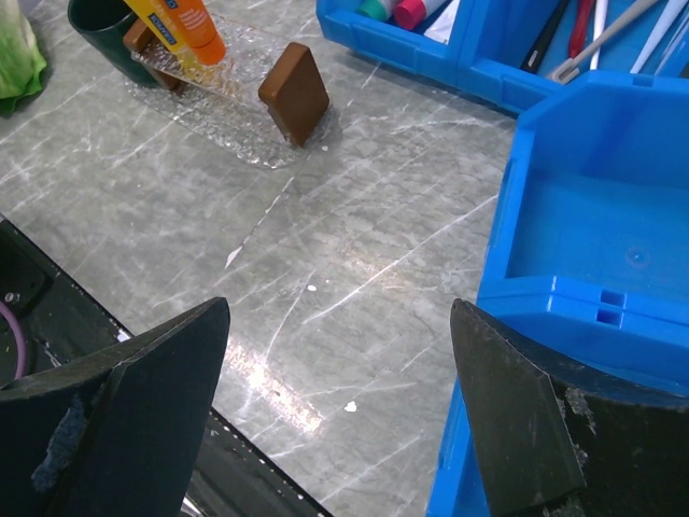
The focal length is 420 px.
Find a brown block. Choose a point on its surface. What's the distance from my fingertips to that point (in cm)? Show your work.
Where the fingertips would meet: at (337, 308), depth ≈ 14.9 cm
Brown block: at (293, 92), depth ≈ 37.0 cm
Forward = object depth − fingertip depth = 37.0 − 14.9 = 22.1 cm
Right of the fingertips ≈ -4.6 cm
Down from the fingertips ≈ -16.2 cm
Total distance = √(forward² + right² + down²) = √(22.1² + (-4.6)² + (-16.2)²) = 27.8 cm
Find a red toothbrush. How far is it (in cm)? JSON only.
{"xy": [577, 40], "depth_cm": 38.9}
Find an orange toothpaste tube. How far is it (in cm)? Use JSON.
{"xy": [190, 15], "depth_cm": 35.4}
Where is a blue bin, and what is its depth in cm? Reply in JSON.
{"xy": [587, 264], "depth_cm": 33.7}
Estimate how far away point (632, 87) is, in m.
0.260
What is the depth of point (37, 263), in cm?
45.1
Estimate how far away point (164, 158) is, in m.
0.461
